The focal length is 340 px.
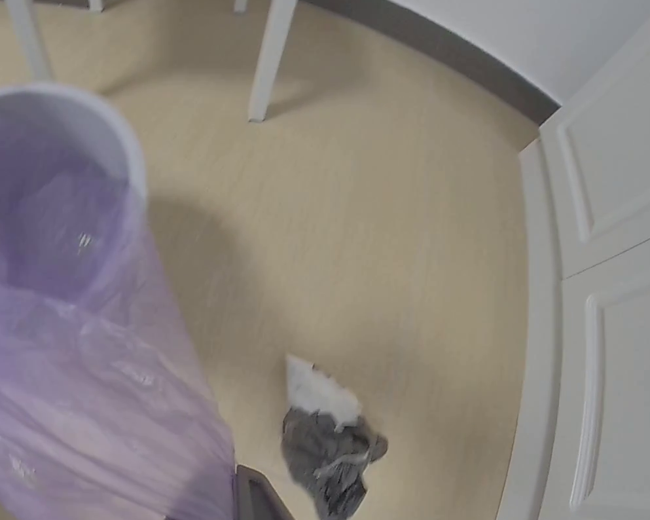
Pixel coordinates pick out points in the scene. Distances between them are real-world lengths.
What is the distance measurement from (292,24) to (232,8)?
0.479ft

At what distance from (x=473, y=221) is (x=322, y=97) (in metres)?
0.37

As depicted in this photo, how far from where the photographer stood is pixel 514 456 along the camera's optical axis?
0.48 m

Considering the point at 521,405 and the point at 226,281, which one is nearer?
the point at 226,281

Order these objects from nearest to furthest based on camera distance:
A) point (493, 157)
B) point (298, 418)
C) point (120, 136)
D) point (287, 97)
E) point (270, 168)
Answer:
point (120, 136), point (298, 418), point (270, 168), point (287, 97), point (493, 157)

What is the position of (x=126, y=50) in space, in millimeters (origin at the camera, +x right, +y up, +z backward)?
(-359, 428, -536)

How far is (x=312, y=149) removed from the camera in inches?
22.52

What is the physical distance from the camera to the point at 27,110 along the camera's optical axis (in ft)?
0.61

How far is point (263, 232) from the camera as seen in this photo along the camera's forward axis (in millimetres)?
475

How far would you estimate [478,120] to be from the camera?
2.686ft

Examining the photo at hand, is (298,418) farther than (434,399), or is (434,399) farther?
(434,399)

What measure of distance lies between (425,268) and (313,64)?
1.544ft

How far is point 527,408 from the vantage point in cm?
51.2

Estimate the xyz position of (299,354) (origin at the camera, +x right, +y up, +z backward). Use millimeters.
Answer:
(-30, -120, -424)

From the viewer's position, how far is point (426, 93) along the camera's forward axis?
2.559 feet

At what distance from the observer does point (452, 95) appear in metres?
0.82

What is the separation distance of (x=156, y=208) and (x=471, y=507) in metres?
0.64

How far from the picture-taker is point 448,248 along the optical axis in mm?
595

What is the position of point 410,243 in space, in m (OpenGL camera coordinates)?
(0.139, 0.028, -0.566)

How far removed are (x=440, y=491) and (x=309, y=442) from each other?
0.968ft

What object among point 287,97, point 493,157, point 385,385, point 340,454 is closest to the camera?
point 340,454

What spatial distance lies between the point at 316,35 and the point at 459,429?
2.743 feet
